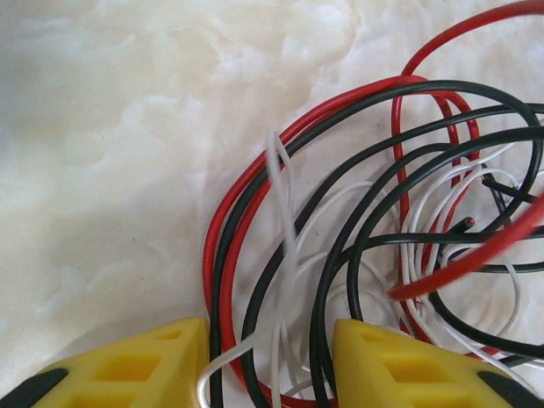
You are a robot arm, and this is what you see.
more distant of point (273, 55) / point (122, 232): Point (273, 55).
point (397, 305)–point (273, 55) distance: 10.2 cm.
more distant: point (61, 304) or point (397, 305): Point (397, 305).
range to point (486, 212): 14.9 cm.
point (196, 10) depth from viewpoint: 12.6 cm.
